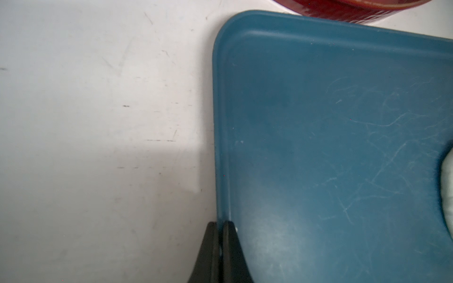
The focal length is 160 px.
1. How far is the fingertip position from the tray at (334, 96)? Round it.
About 12 cm
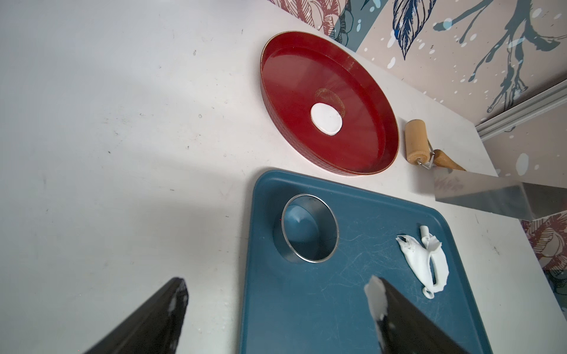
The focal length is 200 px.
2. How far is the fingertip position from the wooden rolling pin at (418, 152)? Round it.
About 42 cm
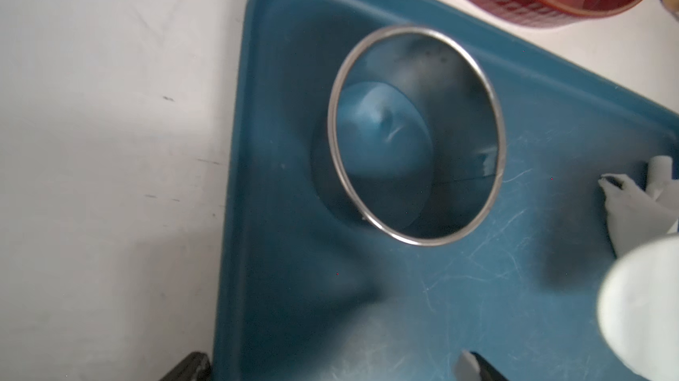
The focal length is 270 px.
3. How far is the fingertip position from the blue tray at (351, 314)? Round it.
About 3 cm
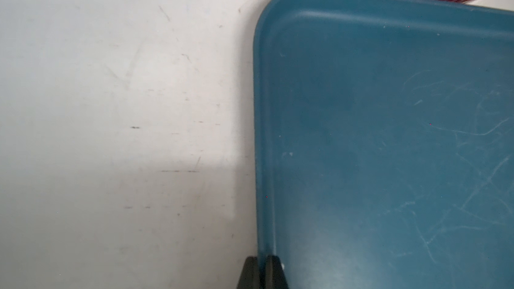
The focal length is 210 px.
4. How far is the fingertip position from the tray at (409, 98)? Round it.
About 11 cm
